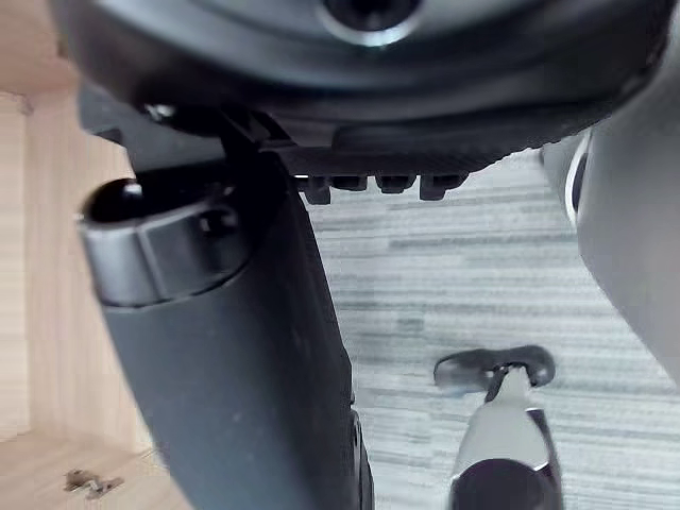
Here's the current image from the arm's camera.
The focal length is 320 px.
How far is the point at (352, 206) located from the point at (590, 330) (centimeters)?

Approximately 44.5 centimeters.

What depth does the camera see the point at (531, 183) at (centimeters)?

52.4 centimeters.

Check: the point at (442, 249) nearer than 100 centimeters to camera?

yes

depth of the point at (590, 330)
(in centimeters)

Roughly 50.1 centimeters from the viewpoint.

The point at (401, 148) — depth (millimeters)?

I'd estimate 65 millimeters.

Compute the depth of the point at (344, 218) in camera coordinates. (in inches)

Maybe 24.7 inches.

